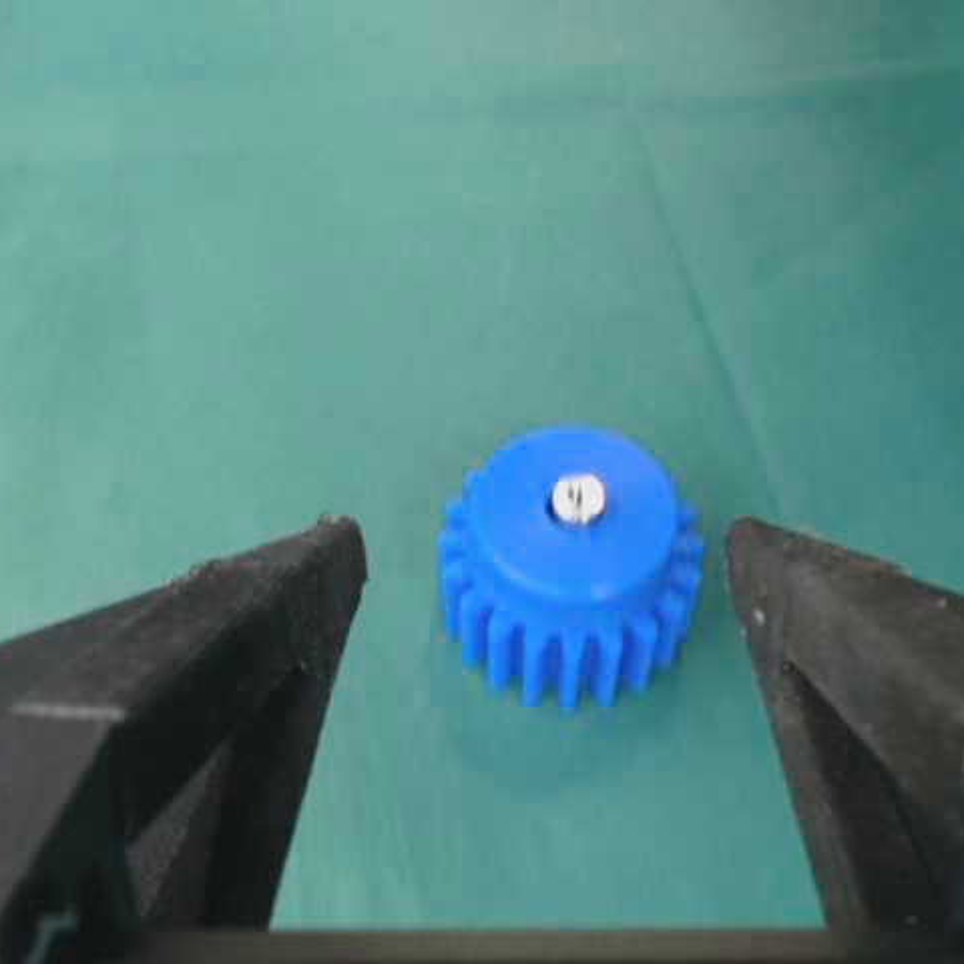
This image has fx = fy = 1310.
Operator: What depth would a depth sensor at the camera report for the gear at (569, 543)?
A: 29.7 cm B: 8.0 cm C: 4.2 cm D: 15.4 cm
Robot: A: 29.7 cm
Operator: From this photo, how wide is the gear at (569, 543)?
A: 6.2 cm B: 9.2 cm
Robot: A: 6.2 cm
